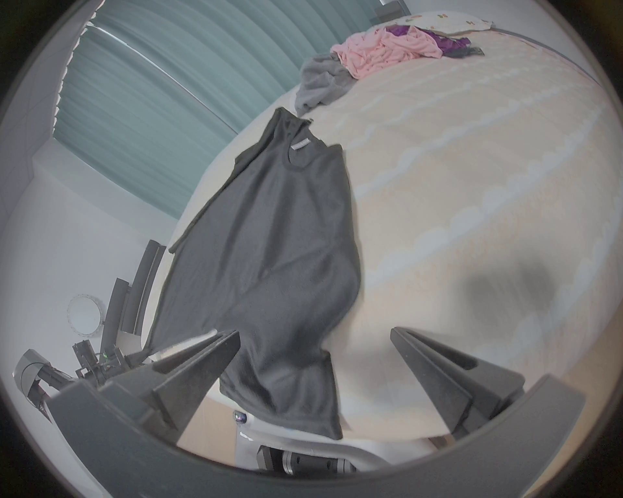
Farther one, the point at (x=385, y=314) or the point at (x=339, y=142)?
I think the point at (x=339, y=142).
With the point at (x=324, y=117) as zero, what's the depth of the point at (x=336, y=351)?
Estimated -164 mm.
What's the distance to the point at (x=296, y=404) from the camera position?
91 mm.
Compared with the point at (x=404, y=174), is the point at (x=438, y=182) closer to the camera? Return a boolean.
true
